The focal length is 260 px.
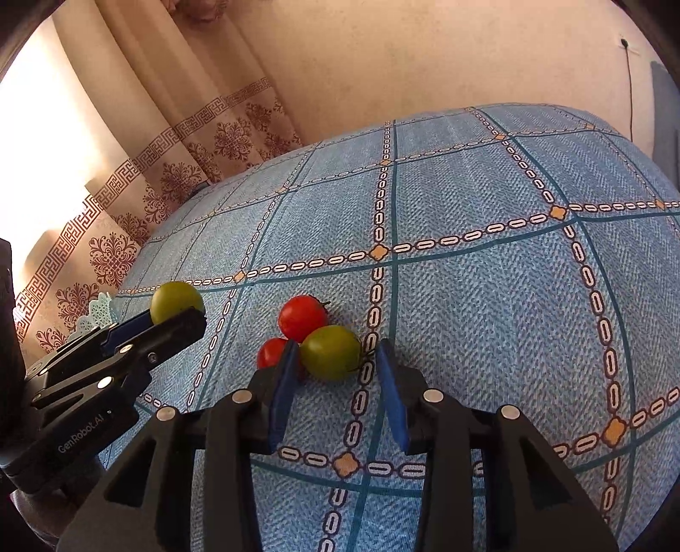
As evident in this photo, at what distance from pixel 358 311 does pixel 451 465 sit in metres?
0.11

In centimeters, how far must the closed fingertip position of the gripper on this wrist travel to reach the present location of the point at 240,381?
7.3

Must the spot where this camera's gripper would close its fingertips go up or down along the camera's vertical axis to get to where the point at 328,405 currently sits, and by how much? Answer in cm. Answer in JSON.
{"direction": "down", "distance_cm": 2.6}

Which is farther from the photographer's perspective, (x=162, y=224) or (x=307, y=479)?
(x=162, y=224)

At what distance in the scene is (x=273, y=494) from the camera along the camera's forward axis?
97 millimetres

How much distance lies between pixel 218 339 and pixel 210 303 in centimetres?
4.8

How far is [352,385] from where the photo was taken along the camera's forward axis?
0.405ft

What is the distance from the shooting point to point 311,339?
11.9 cm

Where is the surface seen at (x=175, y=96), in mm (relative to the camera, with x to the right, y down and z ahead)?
(-435, -493, 470)

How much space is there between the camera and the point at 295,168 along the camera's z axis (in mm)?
334

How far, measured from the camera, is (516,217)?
13.4 centimetres

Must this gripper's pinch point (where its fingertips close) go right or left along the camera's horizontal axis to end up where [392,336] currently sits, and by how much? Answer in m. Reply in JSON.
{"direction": "right", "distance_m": 0.027}

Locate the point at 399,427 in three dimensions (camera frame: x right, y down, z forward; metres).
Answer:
(0.019, 0.045, 0.070)

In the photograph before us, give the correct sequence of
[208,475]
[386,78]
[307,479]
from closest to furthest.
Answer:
[208,475], [307,479], [386,78]

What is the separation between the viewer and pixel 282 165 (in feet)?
1.22

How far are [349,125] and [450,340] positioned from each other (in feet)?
3.26

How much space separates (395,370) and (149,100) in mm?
720

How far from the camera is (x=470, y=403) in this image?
9.3 cm

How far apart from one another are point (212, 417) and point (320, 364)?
0.189ft

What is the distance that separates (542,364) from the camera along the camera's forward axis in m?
0.09

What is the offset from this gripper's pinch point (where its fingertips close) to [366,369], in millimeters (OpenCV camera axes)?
(14, 8, -3)

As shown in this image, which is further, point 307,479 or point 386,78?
point 386,78

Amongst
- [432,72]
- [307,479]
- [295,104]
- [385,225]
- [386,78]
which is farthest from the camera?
[295,104]

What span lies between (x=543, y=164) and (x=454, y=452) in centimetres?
21.3

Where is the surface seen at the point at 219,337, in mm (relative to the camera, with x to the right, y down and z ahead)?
(-90, 44, 184)

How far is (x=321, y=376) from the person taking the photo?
11.7cm

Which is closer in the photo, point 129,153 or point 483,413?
point 483,413
